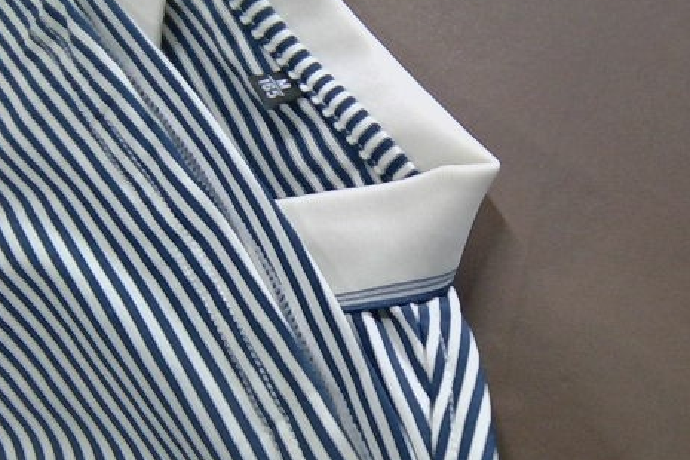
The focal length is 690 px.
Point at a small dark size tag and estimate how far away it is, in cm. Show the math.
Position in the image: (276, 88)
Endpoints: (256, 93), (293, 81)
Size in the image = √((293 - 256)² + (93 - 81)²) = 39 px
Actual size ≈ 1.3 cm
Depth = focal length × actual size / size in the image = 690 × 1.3 / 39 = 23.0 cm
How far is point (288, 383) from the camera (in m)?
0.203
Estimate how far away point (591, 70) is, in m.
0.224
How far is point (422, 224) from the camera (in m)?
0.208
